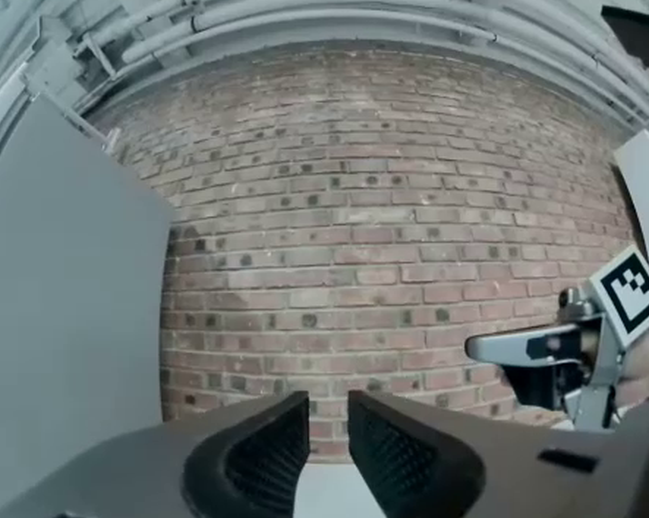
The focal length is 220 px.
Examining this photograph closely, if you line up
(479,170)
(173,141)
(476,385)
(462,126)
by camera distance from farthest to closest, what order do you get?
1. (173,141)
2. (462,126)
3. (479,170)
4. (476,385)

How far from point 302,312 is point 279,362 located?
5.96 inches

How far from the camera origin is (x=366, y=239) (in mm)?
624

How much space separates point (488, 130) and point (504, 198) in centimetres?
32.2

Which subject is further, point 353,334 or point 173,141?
point 173,141

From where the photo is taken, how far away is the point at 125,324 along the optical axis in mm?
412

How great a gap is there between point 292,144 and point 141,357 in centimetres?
80.4

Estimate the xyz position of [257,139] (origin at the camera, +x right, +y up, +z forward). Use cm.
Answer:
(-24.7, 44.5, 75.6)

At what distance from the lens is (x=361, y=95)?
786 millimetres

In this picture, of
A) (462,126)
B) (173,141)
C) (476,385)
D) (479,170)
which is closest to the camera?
(476,385)

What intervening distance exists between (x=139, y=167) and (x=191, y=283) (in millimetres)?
661

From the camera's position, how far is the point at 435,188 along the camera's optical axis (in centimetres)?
65.4

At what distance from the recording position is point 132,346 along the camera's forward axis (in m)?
0.421

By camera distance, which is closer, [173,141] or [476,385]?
[476,385]

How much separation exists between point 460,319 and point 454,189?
0.414 meters

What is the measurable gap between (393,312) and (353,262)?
0.571ft

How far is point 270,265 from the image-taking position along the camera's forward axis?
0.624 metres

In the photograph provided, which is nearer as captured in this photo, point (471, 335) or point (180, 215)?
point (471, 335)

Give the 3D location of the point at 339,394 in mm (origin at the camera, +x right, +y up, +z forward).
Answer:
(39, -356, 516)

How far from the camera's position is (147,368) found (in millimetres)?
453

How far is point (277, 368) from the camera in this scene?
545 millimetres

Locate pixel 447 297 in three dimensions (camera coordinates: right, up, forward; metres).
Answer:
(0.345, -0.104, 0.563)

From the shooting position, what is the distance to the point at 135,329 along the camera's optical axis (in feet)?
1.447
